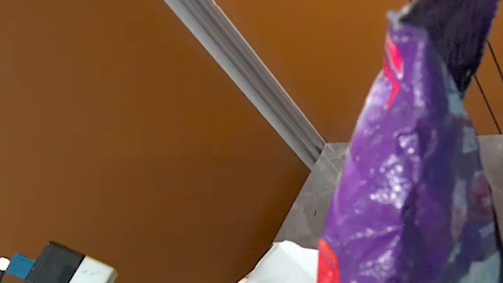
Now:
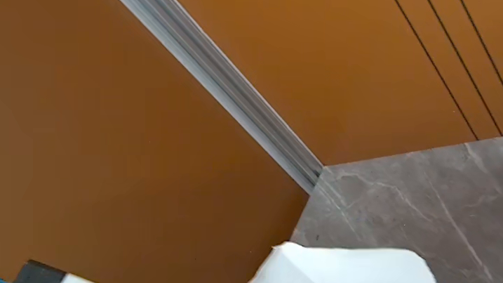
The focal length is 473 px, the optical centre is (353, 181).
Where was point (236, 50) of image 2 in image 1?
[246, 24]
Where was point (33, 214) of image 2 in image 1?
[44, 175]
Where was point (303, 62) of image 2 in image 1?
[312, 43]
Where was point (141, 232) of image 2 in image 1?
[146, 198]
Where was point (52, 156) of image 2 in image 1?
[64, 120]
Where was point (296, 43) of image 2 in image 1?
[306, 25]
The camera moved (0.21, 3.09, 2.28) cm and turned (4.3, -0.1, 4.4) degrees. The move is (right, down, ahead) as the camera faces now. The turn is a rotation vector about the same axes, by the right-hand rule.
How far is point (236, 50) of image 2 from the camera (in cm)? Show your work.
Same point in image 1: (246, 24)
Lens distortion: small, but non-square pixels can throw off triangulation
Depth by eye ≈ 74.3 cm
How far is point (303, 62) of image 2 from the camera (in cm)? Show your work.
Same point in image 1: (312, 43)
Lens distortion: small, but non-square pixels can throw off triangulation
Depth by eye ≈ 71.0 cm
